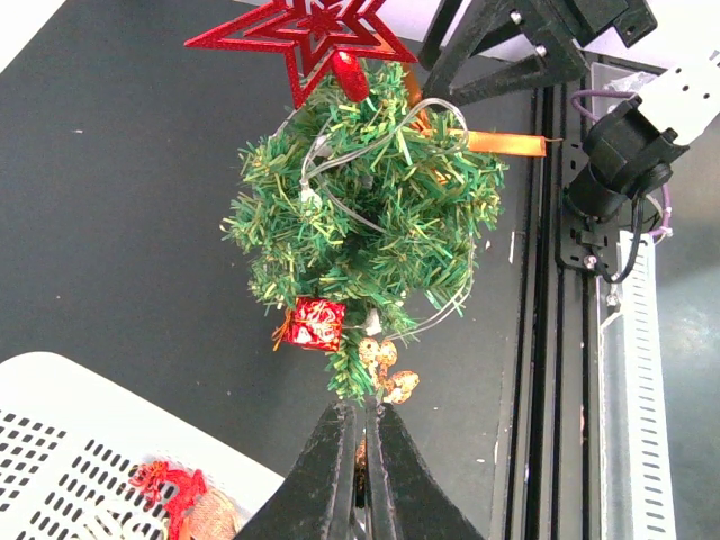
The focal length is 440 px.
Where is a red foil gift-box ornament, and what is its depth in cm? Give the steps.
Position in the image: (315, 324)
Opposite edges: (285, 319), (342, 328)
Size in pixels = sqrt((342 - 285)^2 + (328 - 319)^2) = 58 px
Actual size ≈ 3.9 cm
Depth = focal length * actual size / size in pixels = 440 * 3.9 / 58 = 29.6 cm
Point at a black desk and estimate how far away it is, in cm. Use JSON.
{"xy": [113, 203], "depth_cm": 50.8}
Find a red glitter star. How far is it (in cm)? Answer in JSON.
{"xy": [304, 34], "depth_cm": 16.3}
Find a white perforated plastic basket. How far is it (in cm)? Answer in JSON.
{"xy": [66, 416], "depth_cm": 37.1}
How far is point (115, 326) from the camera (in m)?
0.445
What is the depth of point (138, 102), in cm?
57.7
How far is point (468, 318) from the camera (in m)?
0.482
